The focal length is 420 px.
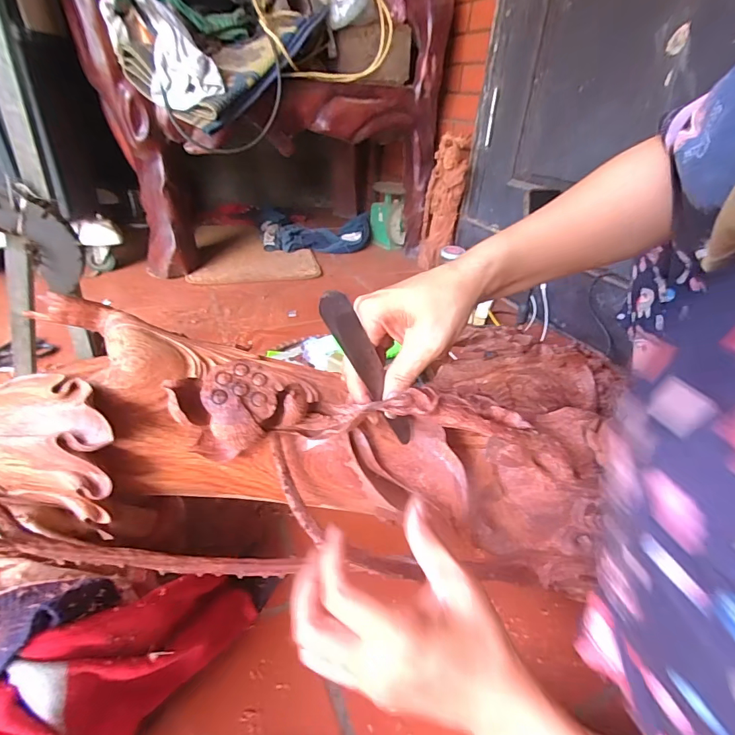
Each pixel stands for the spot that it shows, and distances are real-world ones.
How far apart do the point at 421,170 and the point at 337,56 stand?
1.170ft

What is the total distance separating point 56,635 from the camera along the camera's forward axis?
0.256 metres

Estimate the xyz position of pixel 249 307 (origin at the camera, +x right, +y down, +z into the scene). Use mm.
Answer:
(-288, -146, 1027)

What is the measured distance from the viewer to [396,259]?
1.403 meters

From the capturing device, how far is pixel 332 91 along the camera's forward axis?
1.032 metres

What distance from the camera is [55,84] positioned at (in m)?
0.936

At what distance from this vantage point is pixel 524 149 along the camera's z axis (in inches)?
40.32

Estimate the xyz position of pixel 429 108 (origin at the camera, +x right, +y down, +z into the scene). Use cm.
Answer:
(16.9, -70.7, 114.8)

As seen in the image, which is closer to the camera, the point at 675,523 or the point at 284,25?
the point at 675,523

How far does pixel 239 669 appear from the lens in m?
0.392

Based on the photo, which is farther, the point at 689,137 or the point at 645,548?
the point at 689,137

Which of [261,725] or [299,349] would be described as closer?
[261,725]

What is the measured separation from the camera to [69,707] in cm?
26.1

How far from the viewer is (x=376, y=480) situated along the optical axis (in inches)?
12.89

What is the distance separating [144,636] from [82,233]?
103.8 cm

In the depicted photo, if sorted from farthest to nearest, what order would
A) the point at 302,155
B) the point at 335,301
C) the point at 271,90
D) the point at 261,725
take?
the point at 302,155
the point at 271,90
the point at 261,725
the point at 335,301

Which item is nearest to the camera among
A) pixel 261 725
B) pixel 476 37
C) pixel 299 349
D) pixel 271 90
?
pixel 261 725

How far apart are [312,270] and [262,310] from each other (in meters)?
0.267

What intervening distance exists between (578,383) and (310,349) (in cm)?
46.6

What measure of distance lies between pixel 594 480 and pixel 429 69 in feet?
3.738

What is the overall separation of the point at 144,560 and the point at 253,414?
144 millimetres

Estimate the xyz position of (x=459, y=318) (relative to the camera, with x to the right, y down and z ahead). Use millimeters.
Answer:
(62, -33, 284)

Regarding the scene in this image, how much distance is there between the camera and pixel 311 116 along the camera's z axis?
40.58 inches
